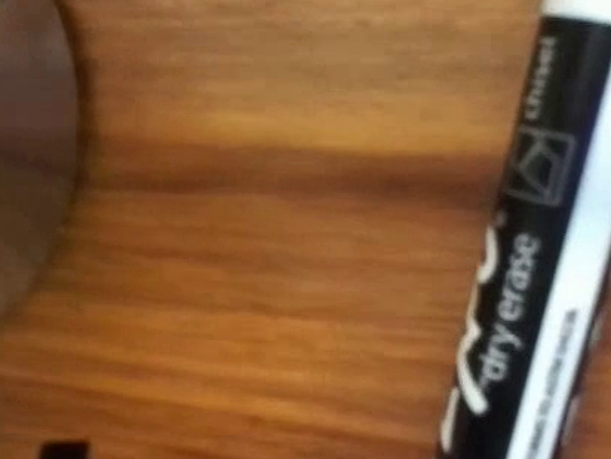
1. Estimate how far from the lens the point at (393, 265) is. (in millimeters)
Estimated at 179 mm.
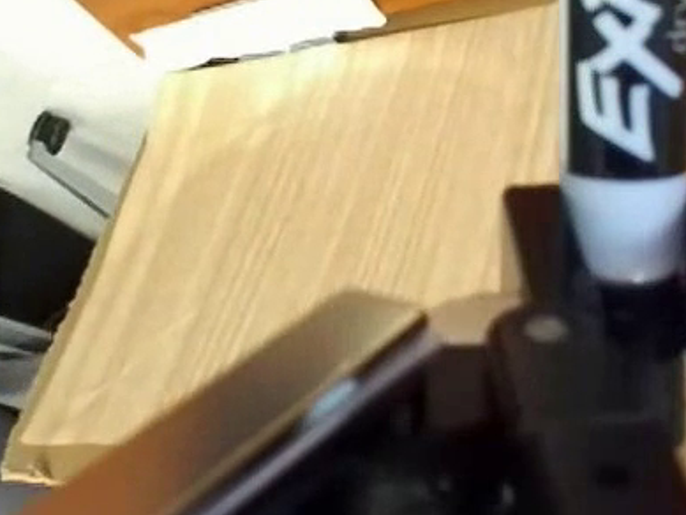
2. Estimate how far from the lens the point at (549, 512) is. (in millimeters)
Estimated at 96 mm.
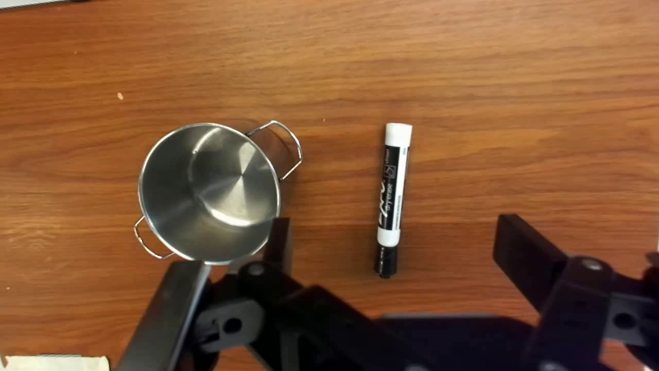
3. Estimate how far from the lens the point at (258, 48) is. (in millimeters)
Estimated at 290 mm.
